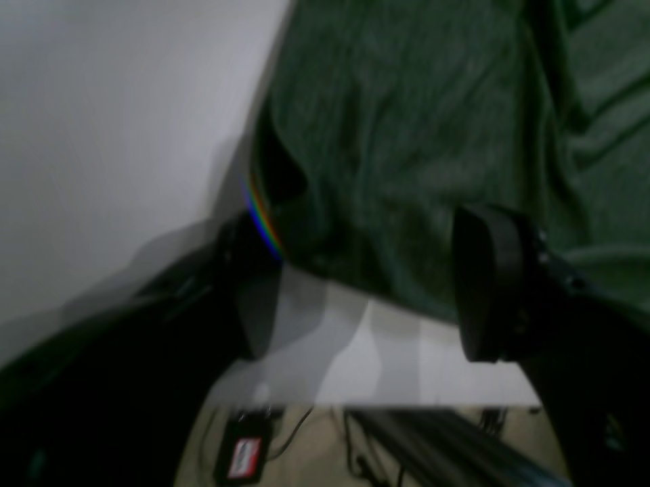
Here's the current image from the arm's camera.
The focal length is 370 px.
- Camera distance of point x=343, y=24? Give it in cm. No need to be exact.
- 12 centimeters
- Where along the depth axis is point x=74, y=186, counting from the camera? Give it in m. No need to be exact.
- 0.10 meters
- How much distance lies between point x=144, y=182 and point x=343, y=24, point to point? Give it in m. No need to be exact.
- 0.08 meters
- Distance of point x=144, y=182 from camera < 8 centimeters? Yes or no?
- no
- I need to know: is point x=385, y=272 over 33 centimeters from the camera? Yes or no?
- no
